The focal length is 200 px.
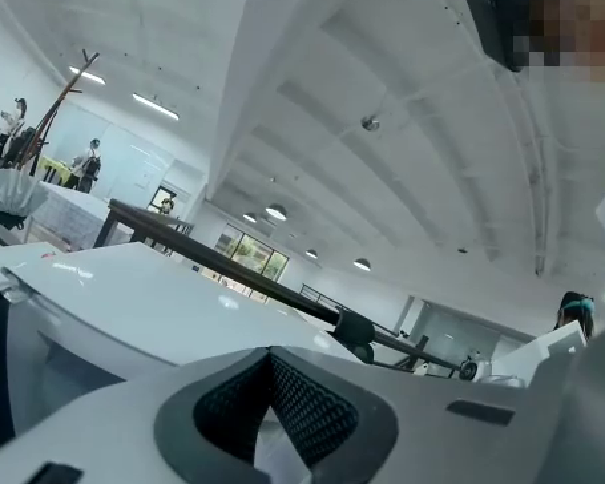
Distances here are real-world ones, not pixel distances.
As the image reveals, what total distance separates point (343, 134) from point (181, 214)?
3.712m

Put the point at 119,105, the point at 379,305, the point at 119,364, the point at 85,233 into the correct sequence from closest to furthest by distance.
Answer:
the point at 119,364 → the point at 85,233 → the point at 119,105 → the point at 379,305

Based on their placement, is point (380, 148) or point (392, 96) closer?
point (392, 96)

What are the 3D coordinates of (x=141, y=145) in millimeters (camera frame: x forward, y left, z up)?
(3223, 3338, 2162)

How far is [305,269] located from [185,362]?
6.219 meters

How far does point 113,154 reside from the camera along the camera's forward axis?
289.0cm

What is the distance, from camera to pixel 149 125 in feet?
10.864

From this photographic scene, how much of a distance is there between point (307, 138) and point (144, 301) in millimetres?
3883

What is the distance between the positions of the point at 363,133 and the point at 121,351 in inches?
139.94

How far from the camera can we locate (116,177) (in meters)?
2.969

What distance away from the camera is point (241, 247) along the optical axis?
5515mm

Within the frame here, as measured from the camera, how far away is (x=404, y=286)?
19.173 ft

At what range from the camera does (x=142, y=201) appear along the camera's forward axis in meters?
3.368

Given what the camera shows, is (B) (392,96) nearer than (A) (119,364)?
No

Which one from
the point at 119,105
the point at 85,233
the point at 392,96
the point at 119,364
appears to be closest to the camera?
the point at 119,364

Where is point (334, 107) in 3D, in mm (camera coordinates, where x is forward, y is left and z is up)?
(2705, -527, 1981)

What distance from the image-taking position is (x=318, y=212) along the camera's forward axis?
534.1cm

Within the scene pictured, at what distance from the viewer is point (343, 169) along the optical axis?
386.7 cm

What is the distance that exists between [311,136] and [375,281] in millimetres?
4751

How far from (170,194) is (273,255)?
3.280 metres

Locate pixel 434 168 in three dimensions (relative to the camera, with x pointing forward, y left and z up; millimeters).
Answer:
(2931, -2114, 1164)

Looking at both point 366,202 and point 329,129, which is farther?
point 366,202

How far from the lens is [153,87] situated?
2.822 metres
